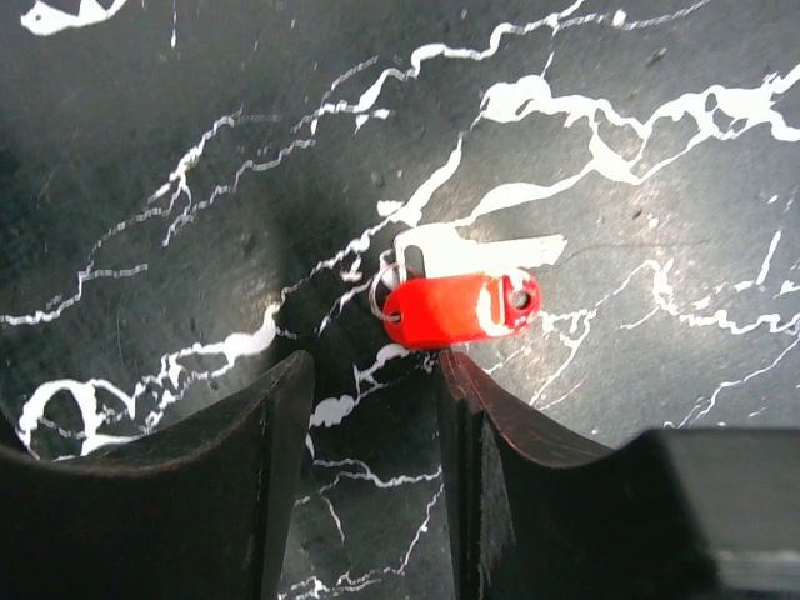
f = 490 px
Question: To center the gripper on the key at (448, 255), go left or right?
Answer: right

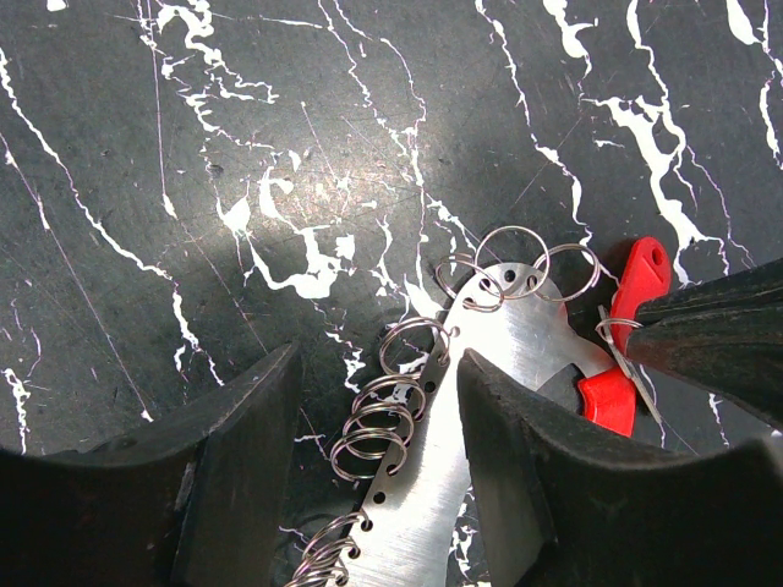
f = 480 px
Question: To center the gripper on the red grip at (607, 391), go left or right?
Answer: right

